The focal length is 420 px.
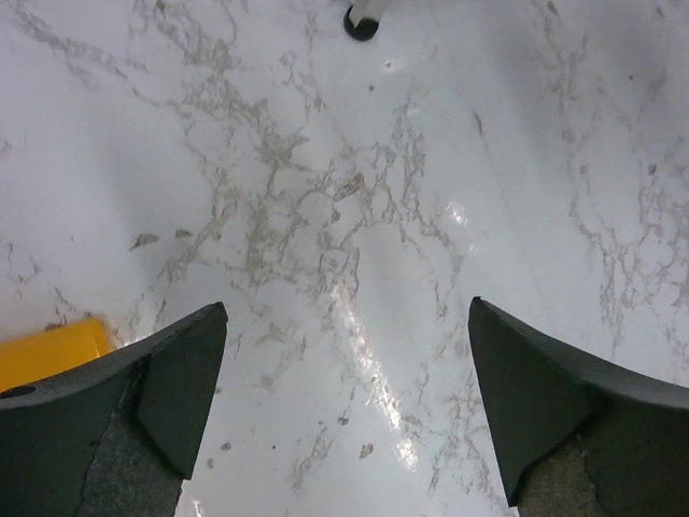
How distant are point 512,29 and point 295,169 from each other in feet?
0.700

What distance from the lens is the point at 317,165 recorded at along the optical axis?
0.268 m

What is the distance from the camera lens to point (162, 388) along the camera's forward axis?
0.320ft

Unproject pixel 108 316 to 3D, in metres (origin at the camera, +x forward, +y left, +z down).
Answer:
(0.224, 0.130, 0.030)

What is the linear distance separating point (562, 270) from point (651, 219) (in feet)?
0.367

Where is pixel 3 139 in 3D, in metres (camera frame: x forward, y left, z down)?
(0.215, 0.179, -0.062)

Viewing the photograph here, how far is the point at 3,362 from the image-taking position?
0.198 metres

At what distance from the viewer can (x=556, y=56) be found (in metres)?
0.339

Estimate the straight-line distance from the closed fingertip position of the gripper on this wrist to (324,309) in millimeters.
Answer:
115

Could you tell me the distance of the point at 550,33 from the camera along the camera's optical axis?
1.113ft

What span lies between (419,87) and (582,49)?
0.165 m

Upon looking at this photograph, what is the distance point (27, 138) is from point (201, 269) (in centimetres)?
11.1

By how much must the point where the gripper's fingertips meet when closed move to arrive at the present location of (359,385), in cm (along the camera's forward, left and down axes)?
(11.7, -0.7, 6.0)

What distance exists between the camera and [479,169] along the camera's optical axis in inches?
12.09

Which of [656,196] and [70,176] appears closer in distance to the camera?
[70,176]

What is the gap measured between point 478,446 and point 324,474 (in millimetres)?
110

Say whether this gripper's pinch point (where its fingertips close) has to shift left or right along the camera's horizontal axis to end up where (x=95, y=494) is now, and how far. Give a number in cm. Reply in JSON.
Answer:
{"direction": "left", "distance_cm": 4.4}

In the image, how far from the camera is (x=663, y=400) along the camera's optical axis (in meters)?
0.065

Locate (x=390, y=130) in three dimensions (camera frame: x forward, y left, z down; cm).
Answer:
(28.6, -2.7, -8.8)

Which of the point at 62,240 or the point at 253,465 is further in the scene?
the point at 253,465

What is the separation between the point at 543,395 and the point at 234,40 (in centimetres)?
25.9

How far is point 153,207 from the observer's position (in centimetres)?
23.6

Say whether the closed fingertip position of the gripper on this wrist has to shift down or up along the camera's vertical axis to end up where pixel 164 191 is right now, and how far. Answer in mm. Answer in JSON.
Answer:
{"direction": "up", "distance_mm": 58}

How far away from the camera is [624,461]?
65 millimetres

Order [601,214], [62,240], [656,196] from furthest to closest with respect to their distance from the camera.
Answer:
[656,196] → [601,214] → [62,240]

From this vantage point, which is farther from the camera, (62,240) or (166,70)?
(166,70)

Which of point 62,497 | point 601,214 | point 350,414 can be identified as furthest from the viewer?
point 601,214
